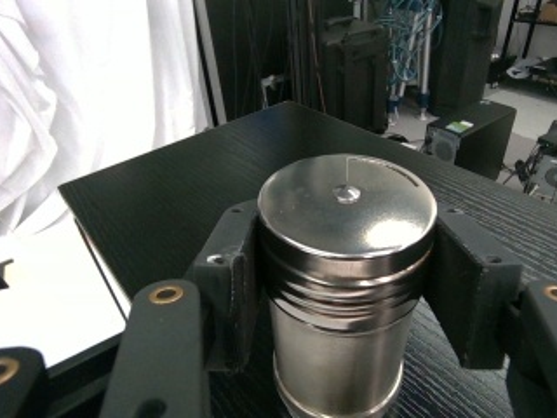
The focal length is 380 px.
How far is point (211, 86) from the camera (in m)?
1.88
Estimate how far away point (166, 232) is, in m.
0.20
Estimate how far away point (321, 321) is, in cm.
7.0
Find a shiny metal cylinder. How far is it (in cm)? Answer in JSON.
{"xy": [348, 208], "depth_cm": 7.1}
